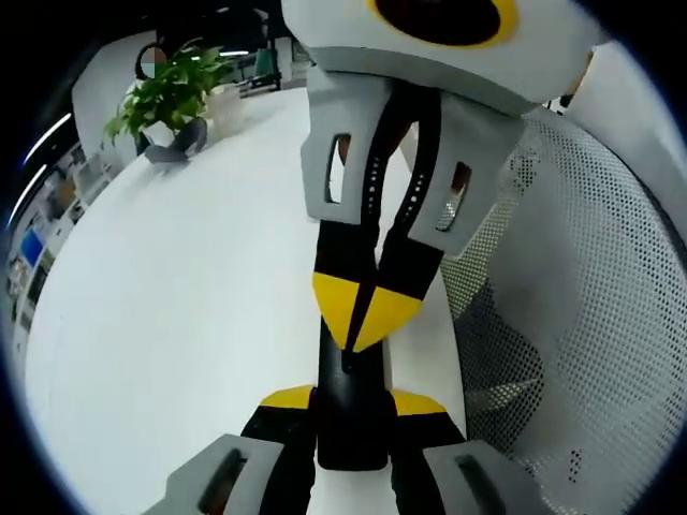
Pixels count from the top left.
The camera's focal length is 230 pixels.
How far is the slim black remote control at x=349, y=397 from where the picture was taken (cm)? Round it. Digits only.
11
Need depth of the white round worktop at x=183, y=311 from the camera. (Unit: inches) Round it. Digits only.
6
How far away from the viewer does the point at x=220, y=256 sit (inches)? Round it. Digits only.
7
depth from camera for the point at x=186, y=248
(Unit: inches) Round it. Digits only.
8
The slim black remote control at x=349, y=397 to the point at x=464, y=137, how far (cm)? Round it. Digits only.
13
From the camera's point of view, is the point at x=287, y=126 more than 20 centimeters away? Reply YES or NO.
YES
